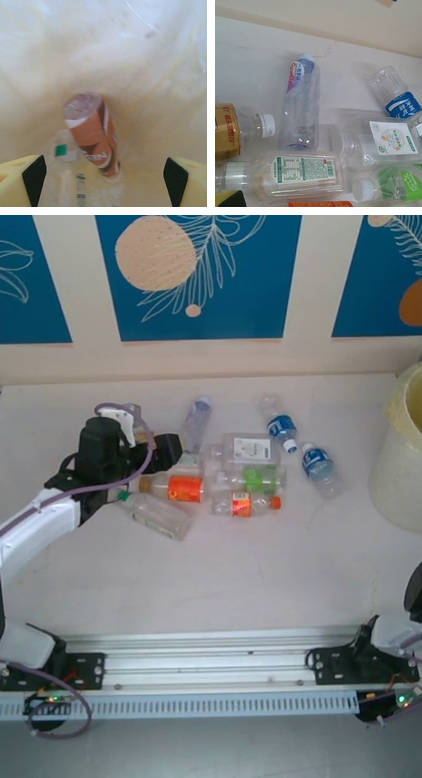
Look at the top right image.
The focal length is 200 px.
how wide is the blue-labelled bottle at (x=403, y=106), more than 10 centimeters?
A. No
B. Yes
A
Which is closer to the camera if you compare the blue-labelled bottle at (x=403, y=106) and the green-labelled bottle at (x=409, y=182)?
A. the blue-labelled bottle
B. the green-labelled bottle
B
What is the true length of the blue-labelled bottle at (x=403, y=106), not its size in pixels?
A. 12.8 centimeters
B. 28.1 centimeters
A
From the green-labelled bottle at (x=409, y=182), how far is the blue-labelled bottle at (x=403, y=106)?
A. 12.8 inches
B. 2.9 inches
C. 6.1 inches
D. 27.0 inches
C
